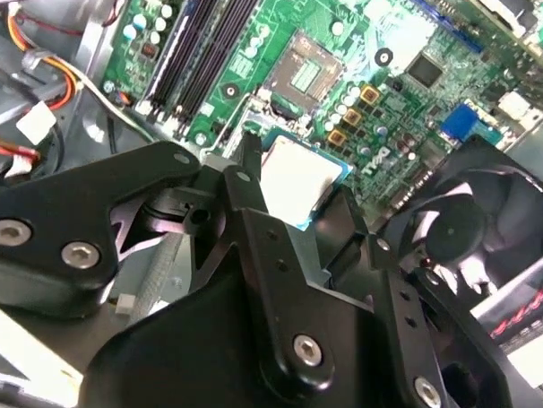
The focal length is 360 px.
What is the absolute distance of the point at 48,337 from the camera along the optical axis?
6.0cm

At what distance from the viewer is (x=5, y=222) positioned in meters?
0.063

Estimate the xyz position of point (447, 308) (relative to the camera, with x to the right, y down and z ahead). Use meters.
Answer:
(0.053, 0.032, 0.108)

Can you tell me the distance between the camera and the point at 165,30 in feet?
0.722

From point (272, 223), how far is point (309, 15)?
180 millimetres

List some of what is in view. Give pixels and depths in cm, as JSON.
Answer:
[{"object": "cpu", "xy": [299, 171], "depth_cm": 14.8}]

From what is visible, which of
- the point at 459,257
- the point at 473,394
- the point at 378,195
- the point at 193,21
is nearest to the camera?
the point at 473,394

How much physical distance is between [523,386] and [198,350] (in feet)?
0.276

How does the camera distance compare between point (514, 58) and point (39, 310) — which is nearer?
point (39, 310)

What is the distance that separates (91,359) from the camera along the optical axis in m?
0.061

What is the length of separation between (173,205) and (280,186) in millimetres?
56

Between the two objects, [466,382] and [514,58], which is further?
[514,58]

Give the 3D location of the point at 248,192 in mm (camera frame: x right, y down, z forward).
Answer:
(-7, -4, 108)

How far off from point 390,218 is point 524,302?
0.343ft

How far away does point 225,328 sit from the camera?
0.068 m

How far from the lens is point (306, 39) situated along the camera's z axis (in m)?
0.228

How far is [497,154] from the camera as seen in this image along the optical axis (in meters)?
0.192

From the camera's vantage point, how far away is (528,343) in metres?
0.151
